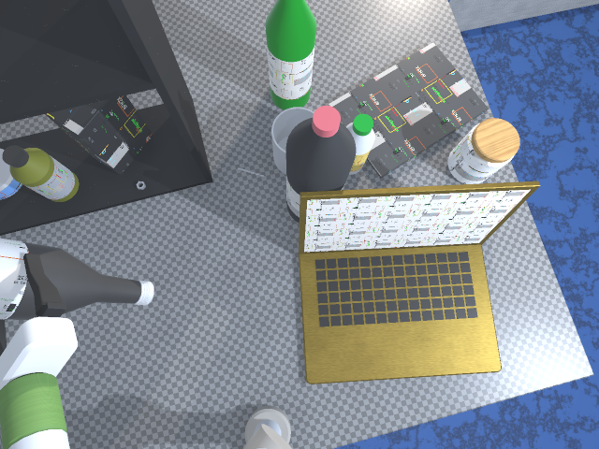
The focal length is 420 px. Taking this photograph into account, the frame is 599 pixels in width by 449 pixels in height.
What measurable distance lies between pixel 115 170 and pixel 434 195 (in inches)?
20.71

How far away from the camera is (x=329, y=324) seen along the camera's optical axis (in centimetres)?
69.5

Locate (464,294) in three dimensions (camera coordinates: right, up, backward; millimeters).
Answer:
(277, -117, -713)

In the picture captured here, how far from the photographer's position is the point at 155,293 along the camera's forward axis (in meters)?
0.711

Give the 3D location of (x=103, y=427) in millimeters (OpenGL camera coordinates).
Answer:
(-305, -315, -660)

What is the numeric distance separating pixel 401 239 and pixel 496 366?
25.4cm

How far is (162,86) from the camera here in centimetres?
46.1

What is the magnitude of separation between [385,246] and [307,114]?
256mm

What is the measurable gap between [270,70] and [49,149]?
0.419 m

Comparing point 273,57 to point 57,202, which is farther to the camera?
point 57,202

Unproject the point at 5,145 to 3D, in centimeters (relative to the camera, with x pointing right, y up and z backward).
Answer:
(-52.5, 14.1, -75.7)

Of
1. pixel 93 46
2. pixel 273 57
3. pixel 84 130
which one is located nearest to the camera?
pixel 93 46

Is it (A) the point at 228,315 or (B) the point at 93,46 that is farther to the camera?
(A) the point at 228,315

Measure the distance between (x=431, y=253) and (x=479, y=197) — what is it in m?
0.173

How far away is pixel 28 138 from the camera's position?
29.97 inches

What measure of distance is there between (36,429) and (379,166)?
2.033 ft

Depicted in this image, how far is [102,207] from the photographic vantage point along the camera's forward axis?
734mm

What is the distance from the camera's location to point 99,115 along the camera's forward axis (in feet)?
2.008

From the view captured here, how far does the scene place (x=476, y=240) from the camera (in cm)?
71.7

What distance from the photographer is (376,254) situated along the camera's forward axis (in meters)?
0.725

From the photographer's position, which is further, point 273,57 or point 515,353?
point 515,353

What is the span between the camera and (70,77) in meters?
0.452

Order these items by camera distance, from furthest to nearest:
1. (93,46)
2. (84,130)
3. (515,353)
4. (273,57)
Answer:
(515,353) > (273,57) > (84,130) > (93,46)
